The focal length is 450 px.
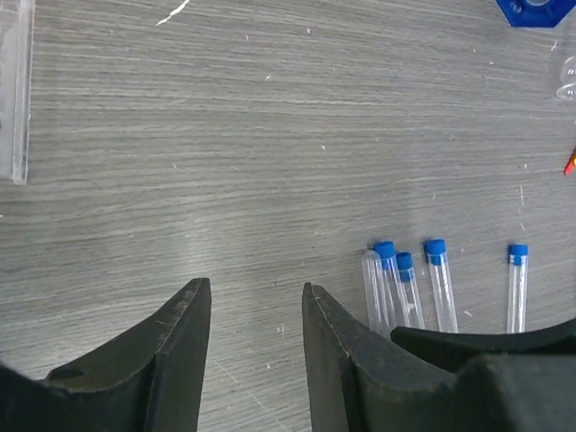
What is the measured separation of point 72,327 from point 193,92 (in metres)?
0.135

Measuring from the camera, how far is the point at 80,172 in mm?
209

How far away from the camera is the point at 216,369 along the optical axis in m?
0.245

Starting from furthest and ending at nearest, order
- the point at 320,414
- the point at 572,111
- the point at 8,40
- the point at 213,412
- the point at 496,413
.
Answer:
the point at 572,111
the point at 213,412
the point at 8,40
the point at 320,414
the point at 496,413

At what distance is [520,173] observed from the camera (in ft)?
1.270

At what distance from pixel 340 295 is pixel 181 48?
0.174 m

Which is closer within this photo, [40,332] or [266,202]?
[40,332]

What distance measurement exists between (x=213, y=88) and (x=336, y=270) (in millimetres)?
133

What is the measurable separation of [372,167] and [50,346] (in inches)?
8.54

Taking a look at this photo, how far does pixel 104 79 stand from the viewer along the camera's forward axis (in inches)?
8.48

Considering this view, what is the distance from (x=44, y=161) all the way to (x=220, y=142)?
89 mm

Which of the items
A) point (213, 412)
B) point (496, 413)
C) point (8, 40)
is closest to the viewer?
point (496, 413)

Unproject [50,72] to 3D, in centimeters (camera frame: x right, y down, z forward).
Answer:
(-11.0, -6.6, 20.3)

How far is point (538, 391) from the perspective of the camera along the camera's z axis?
0.034m

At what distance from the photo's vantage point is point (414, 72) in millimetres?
323

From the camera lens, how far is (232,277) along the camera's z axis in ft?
0.821

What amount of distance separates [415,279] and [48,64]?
0.259 m

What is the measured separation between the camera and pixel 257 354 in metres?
0.258

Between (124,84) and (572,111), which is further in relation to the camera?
(572,111)

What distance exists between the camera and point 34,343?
0.198 meters

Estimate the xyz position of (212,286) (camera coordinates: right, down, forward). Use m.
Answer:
(-0.042, 0.039, 0.244)

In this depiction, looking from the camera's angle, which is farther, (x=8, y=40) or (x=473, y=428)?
(x=8, y=40)

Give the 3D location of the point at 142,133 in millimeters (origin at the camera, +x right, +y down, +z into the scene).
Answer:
(-74, -42, 225)
